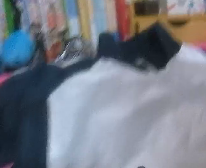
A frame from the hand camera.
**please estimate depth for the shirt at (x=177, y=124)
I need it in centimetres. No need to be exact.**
25 cm

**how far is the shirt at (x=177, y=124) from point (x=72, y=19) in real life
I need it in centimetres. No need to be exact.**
39 cm

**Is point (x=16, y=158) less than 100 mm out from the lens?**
no

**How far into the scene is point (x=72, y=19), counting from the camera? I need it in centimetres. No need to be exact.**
55 cm

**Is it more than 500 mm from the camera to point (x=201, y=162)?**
no

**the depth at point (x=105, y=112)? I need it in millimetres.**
276 mm

